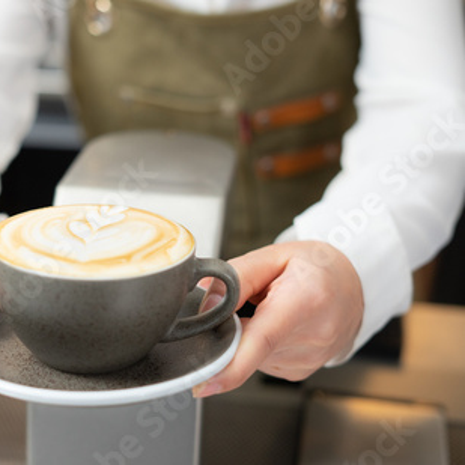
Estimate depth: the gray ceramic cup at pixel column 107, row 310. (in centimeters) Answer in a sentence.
The distance from the camera to the gray ceramic cup at pixel column 107, row 310 is 65 cm.
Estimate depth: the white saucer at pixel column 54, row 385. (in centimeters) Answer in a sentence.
The distance from the camera to the white saucer at pixel column 54, row 385 is 66 cm.
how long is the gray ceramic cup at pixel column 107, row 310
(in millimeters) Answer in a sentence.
Taking its longest dimension, the gray ceramic cup at pixel column 107, row 310 measures about 117 mm.
